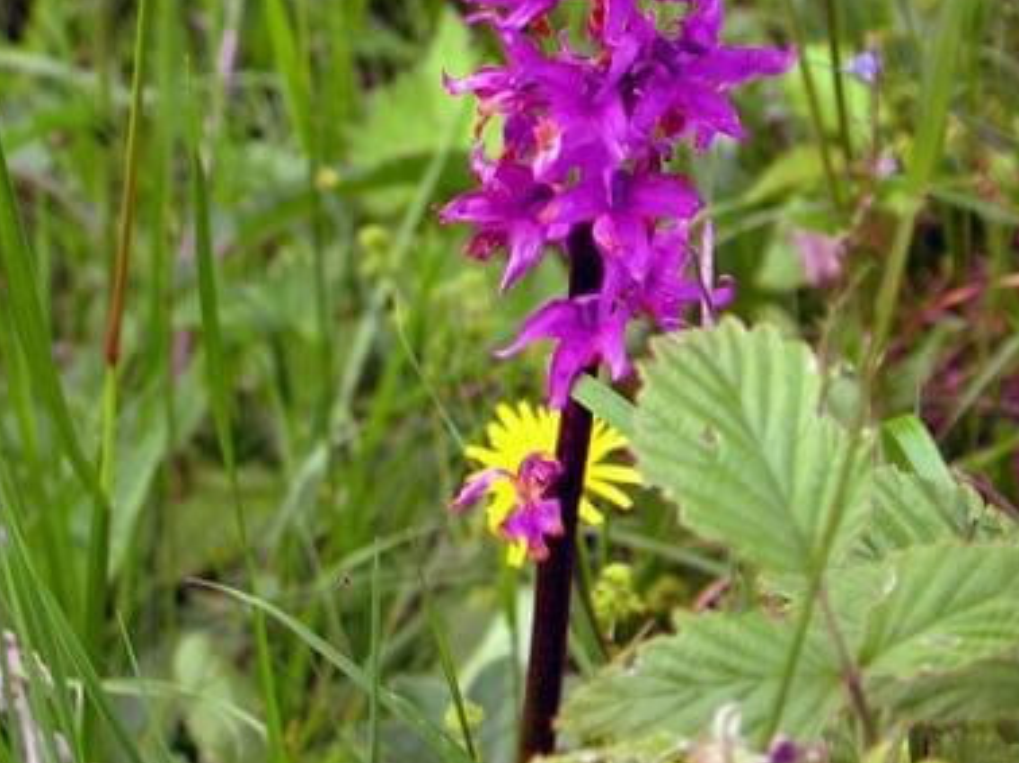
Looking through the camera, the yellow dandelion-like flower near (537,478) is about 21.9 in away.
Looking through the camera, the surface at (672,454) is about 19.6 in away.
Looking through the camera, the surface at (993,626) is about 18.9 in away.
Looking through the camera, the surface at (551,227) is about 21.1 in away.
